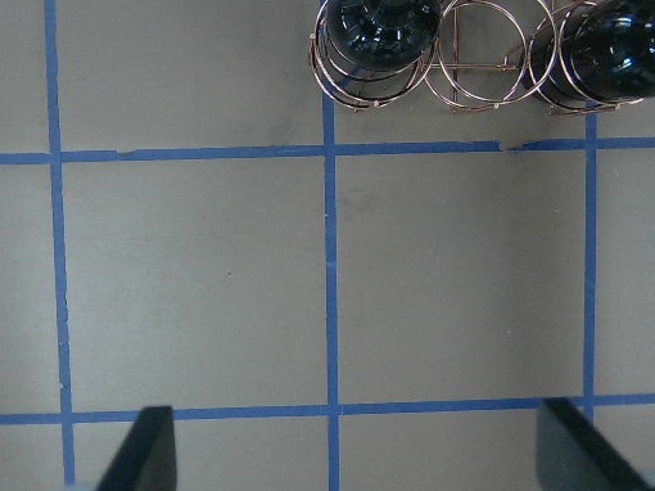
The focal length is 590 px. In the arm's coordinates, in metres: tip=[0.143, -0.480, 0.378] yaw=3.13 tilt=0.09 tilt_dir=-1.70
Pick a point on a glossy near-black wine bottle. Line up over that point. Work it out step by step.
Glossy near-black wine bottle: pixel (383, 4)
Going straight down, the gripper lands at: (318, 257)
Gap right in the image ≈ 0.034 m
Gap up in the image ≈ 0.165 m
Image right, in the arm's axes = (cos(yaw), sin(yaw)) = (cos(3.13), sin(3.13)) = (-1.000, 0.012)
Image up, in the arm's axes = (-sin(yaw), cos(yaw)) = (-0.012, -1.000)
Move = gap right * image right + gap up * image up = 0.034 * (-1.000, 0.012) + 0.165 * (-0.012, -1.000) = (-0.036, -0.165) m
New position = tip + move = (0.143, -0.480) + (-0.036, -0.165) = (0.107, -0.645) m
Distance to move = sqrt((-0.036)^2 + (-0.165)^2) = 0.169 m
Lined up before moving (within 0.02 m)? 0.169 >= 0.02, so no
